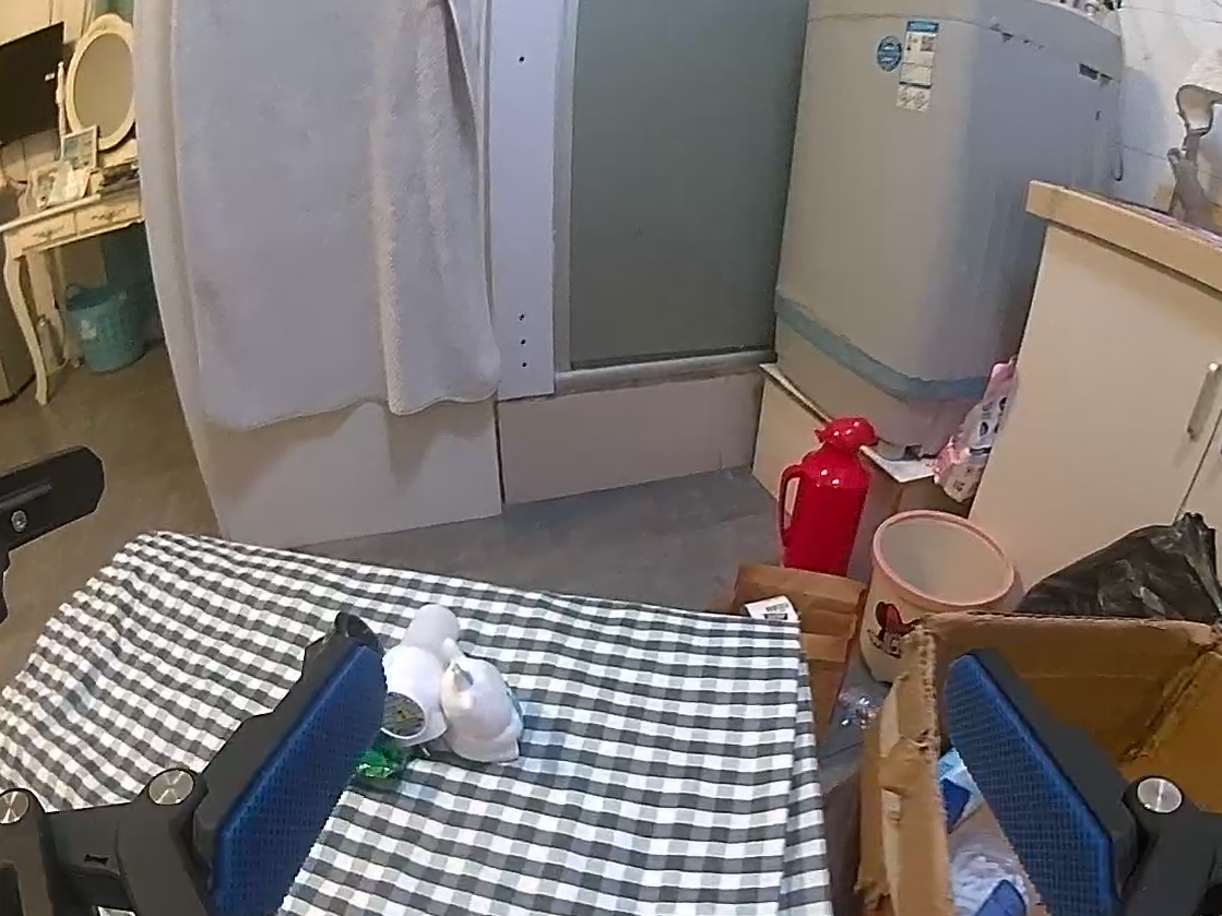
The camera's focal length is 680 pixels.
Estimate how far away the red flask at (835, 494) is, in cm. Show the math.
Actual span ≈ 15.7 cm
Endpoints: (777, 481), (868, 502)
Apparent span = √((868 − 777)² + (502 − 481)²) = 93 px
Depth = focal length × actual span / apparent span = 680 × 15.7 / 93 = 114.8 cm
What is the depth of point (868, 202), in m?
1.03
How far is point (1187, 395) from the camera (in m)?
0.66
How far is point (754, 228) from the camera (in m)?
1.32
